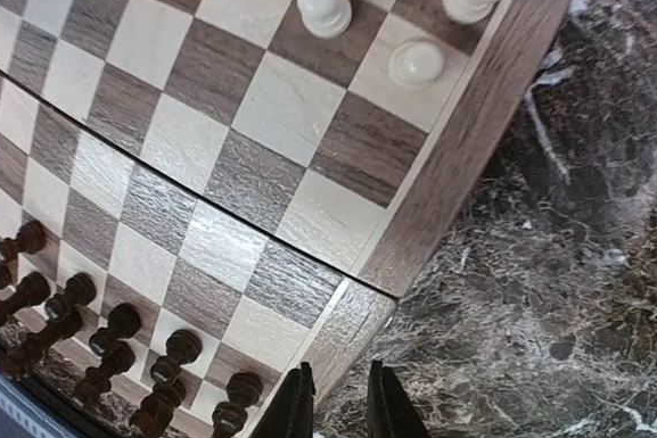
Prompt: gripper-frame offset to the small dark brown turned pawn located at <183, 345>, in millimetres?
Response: left: 68 mm / down: 40 mm / forward: 44 mm

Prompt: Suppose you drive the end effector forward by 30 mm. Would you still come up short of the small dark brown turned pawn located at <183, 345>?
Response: yes

